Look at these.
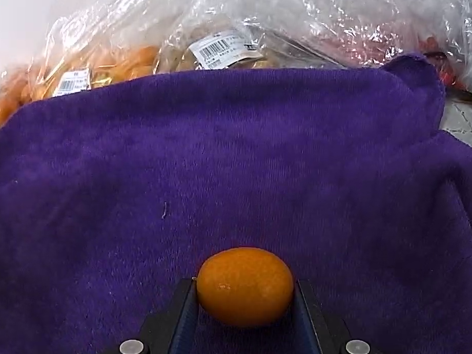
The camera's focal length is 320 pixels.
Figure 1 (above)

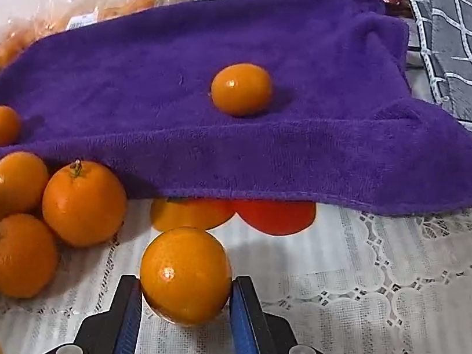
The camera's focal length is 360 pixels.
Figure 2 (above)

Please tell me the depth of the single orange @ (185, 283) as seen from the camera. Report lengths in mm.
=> 104mm
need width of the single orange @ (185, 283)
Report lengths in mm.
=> 29mm
